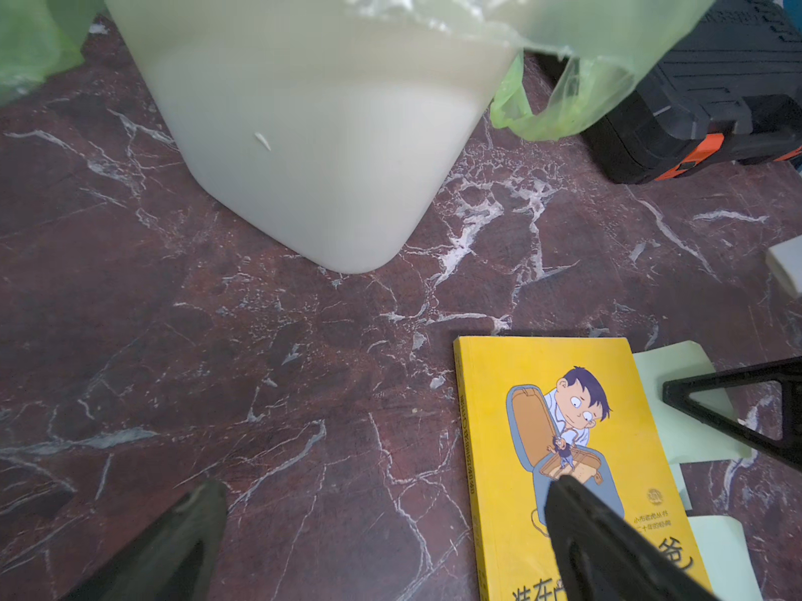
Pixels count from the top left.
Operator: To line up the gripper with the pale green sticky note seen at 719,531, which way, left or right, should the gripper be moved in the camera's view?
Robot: right
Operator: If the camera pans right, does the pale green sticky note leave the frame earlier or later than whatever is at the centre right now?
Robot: later
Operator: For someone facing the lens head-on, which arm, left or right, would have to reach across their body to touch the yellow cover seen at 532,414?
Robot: right
